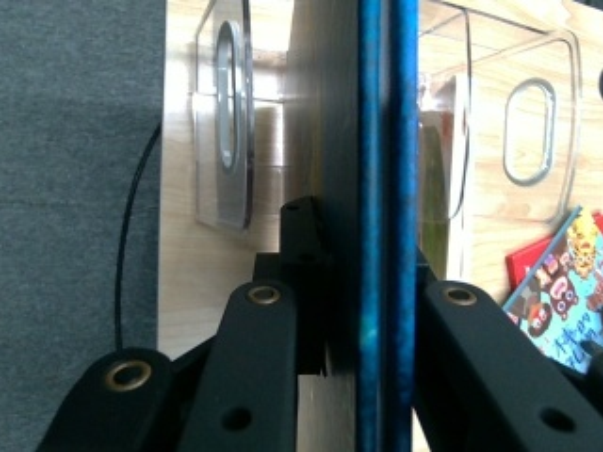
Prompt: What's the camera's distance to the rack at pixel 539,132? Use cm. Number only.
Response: 32.0

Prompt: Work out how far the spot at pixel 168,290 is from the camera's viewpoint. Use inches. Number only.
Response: 12.9

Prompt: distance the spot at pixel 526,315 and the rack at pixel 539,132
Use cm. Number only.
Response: 24.3

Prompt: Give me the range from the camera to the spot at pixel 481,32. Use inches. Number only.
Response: 11.8

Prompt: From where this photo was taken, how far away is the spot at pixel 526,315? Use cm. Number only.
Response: 47.2

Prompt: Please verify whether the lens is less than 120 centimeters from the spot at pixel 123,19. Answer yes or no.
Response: yes

